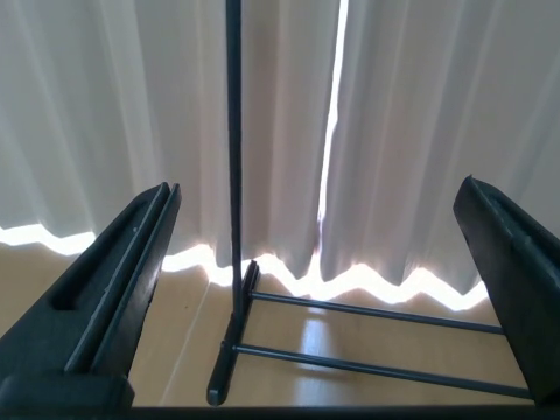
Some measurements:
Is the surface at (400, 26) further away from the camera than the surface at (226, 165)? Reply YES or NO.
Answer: NO.
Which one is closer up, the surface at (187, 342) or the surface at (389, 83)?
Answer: The surface at (389, 83).
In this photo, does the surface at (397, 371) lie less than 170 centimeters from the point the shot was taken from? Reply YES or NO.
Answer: YES.
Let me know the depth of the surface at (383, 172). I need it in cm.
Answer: 89.8 centimeters.
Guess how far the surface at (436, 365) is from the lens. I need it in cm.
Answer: 88.8 centimeters.
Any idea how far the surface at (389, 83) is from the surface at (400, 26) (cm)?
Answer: 10.9 centimeters.
